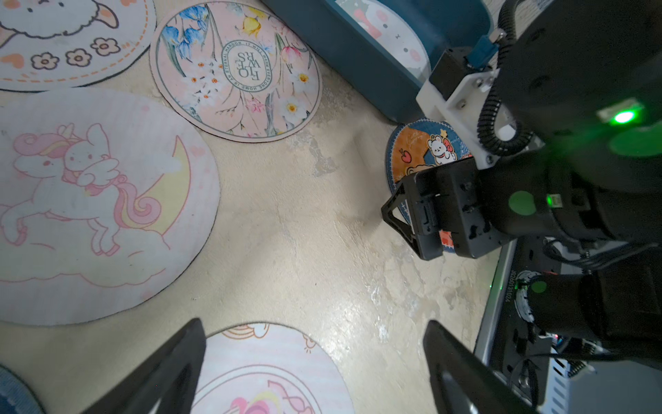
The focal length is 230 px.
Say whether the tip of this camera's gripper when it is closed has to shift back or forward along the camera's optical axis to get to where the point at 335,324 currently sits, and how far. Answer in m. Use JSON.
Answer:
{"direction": "forward", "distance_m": 0.114}

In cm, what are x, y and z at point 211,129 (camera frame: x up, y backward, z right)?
(6.4, -22.1, -10.3)

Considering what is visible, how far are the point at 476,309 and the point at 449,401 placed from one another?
23.4cm

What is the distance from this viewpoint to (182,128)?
21.2cm

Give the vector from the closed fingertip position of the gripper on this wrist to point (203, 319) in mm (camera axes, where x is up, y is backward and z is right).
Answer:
(-35, -83, -90)

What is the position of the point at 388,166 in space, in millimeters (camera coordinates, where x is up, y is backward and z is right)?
(39, -279, 82)

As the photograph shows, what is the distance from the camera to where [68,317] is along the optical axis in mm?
153

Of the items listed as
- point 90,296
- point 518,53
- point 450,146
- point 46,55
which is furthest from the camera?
point 450,146

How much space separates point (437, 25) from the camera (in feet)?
1.255

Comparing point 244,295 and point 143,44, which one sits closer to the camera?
point 244,295

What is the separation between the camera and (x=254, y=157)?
229mm

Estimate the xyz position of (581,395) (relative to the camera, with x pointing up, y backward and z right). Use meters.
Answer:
(-0.218, -0.277, 0.313)

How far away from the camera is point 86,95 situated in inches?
7.58

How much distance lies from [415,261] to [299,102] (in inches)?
8.29

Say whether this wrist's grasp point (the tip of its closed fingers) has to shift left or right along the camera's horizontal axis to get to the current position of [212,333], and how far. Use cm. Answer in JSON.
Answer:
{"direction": "left", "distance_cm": 8.3}

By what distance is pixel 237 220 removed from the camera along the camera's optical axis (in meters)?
0.206

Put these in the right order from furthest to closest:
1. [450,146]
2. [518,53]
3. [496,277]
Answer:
[450,146]
[496,277]
[518,53]

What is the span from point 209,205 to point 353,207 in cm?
14.0

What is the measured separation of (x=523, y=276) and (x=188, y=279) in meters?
0.371

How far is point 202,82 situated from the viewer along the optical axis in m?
0.232

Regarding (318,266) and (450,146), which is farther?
(450,146)

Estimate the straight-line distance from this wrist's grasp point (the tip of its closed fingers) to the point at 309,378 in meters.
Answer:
0.128

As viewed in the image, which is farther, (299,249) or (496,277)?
(496,277)

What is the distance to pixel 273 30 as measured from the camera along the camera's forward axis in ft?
0.920

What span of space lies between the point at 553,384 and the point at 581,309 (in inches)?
4.22

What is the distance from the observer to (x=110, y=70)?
20.4 cm

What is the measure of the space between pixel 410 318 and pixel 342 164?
0.167 meters
